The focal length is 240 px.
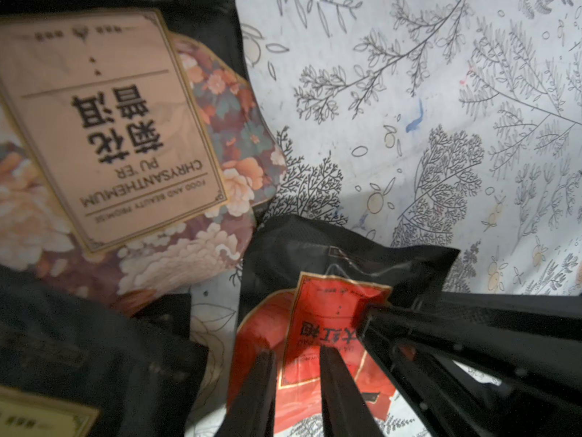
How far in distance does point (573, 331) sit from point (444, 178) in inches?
2.75

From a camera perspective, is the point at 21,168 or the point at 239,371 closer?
the point at 21,168

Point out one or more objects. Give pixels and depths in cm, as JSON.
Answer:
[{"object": "floral tea bag", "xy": [99, 125], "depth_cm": 5.6}]

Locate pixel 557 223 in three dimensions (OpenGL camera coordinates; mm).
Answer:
(210, -4, -191)

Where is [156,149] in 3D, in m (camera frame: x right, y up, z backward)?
(-0.033, 0.016, -0.061)

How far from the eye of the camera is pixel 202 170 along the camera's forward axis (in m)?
0.066

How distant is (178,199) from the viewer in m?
0.064

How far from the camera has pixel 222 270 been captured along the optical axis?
0.261 feet

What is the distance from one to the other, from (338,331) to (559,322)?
74 millimetres

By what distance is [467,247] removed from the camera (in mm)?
141

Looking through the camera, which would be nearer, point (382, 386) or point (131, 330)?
point (131, 330)

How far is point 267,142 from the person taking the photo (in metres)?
0.074

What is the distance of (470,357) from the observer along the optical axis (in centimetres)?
7.5

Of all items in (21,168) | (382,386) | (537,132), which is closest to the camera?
(21,168)

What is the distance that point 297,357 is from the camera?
0.094 metres

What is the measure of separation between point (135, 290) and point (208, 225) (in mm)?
24

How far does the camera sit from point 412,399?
8.7cm
